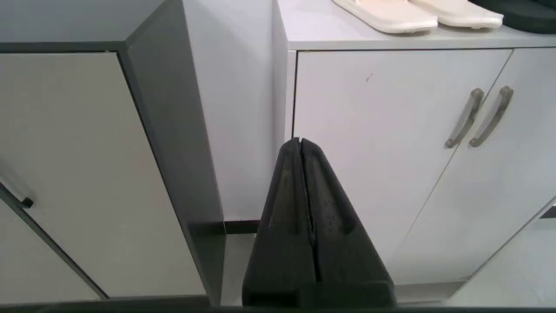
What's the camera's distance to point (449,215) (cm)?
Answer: 49.7
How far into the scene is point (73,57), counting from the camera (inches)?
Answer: 10.9
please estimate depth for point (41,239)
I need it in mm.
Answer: 478
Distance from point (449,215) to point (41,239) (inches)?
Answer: 27.7
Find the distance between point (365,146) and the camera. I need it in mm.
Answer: 371
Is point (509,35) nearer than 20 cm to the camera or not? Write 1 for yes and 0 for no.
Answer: 0
